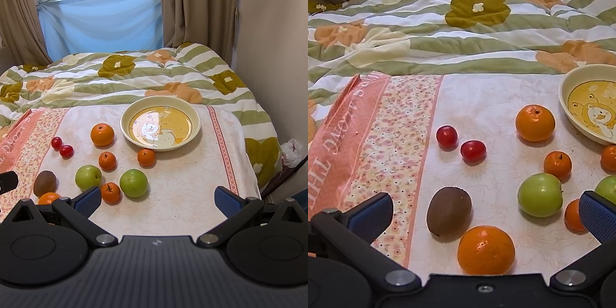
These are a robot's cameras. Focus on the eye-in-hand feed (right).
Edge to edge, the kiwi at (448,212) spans 2.1 in.
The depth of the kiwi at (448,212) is 12.6 in.
